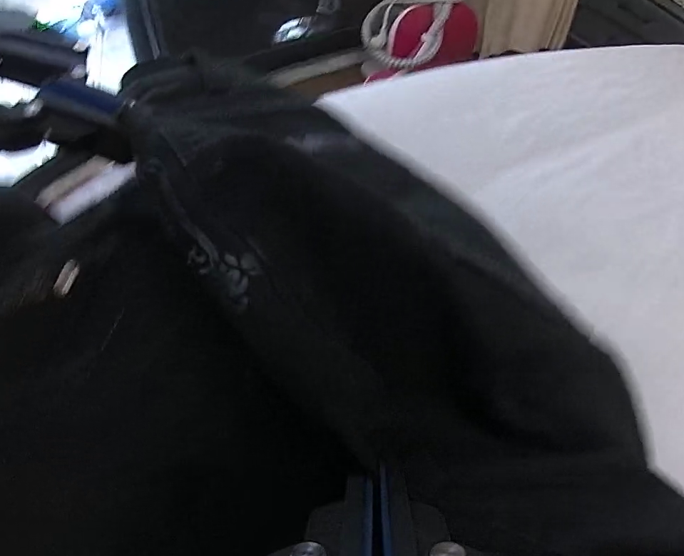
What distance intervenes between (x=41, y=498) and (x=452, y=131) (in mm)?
320

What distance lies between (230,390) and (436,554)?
0.119m

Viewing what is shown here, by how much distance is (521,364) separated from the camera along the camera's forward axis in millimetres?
152

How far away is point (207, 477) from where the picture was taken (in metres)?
0.149

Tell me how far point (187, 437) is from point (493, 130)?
0.911 feet

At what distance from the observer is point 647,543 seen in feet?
0.399

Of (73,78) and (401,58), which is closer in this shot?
(73,78)

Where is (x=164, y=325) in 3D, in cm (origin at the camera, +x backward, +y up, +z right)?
(-18.4, -1.9, -7.9)

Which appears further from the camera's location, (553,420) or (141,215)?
(141,215)

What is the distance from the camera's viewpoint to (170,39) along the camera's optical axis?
38.14 inches

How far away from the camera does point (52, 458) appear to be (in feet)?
0.478

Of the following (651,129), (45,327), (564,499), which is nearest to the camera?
(564,499)

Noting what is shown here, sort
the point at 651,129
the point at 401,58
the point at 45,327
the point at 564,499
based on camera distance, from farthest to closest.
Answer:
the point at 401,58 → the point at 651,129 → the point at 45,327 → the point at 564,499

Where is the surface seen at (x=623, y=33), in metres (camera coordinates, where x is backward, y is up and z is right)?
(-1.096, 0.883, 0.906)

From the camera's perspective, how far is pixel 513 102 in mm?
320

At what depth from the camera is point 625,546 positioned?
0.400 ft

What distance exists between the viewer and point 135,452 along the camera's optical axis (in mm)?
151

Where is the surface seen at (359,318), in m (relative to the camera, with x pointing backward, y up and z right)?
(-0.150, -0.014, 0.006)

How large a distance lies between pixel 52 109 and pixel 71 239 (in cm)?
7.3

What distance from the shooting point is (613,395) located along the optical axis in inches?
6.14

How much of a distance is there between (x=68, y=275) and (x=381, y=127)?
0.704 ft

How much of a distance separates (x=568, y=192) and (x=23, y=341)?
32.8 centimetres

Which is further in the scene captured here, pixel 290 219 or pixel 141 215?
pixel 141 215
